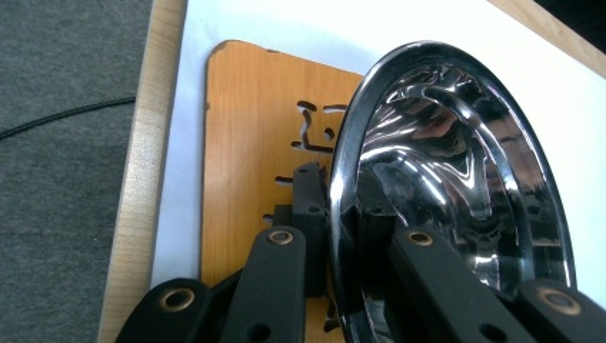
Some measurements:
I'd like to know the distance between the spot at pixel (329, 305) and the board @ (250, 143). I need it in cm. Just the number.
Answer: 6.6
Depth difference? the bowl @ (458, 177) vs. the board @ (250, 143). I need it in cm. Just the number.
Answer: 4.2
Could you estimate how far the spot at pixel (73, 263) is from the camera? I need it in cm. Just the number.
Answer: 65.2
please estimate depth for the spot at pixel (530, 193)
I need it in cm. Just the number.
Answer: 15.9
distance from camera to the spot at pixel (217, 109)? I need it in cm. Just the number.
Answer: 11.8
